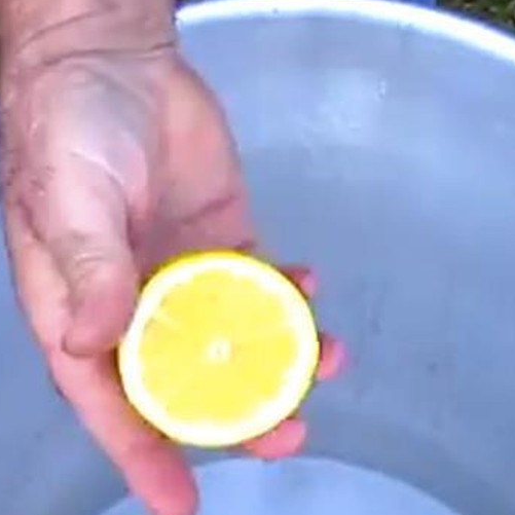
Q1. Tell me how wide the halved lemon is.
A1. around 2.7 in

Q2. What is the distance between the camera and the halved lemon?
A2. around 41.2 in

